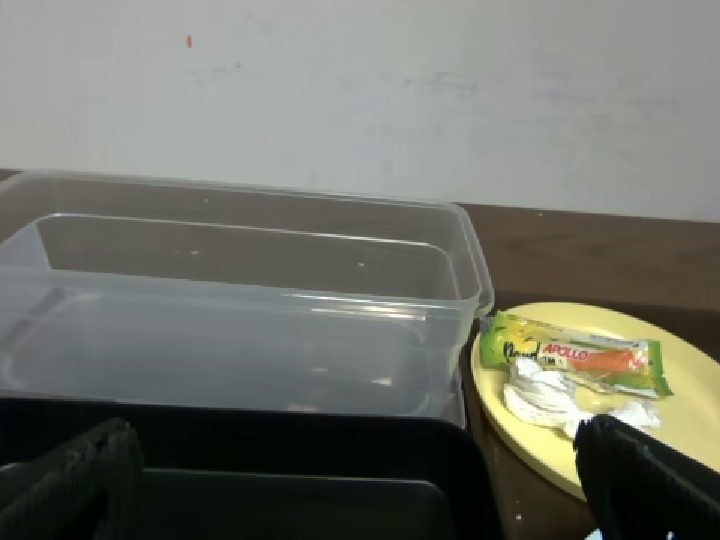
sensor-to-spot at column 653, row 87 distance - 53.4 cm
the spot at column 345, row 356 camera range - 28.1 cm
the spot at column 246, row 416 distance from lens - 25.5 cm
